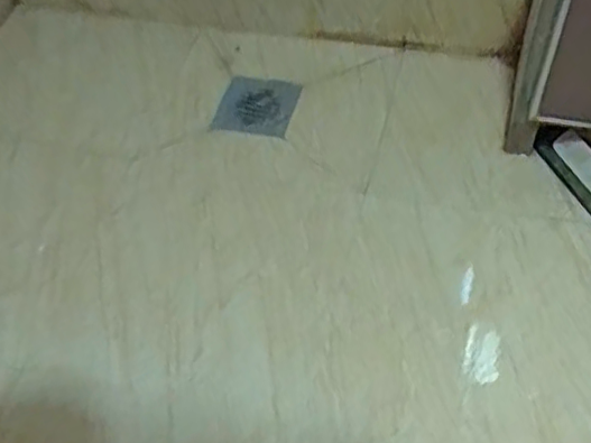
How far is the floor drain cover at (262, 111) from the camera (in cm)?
87.3
